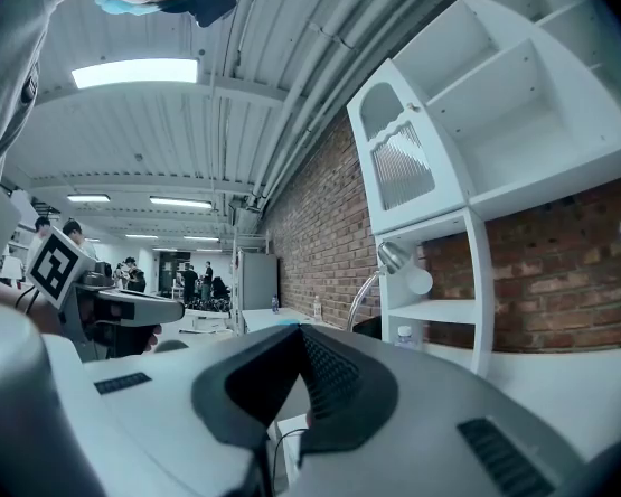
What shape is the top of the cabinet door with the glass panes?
Rounded arch
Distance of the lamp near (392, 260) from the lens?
Around 1.0 feet.
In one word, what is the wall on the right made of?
Brick
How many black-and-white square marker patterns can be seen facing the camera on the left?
There is one black-and-white square marker.
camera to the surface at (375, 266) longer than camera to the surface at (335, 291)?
No.
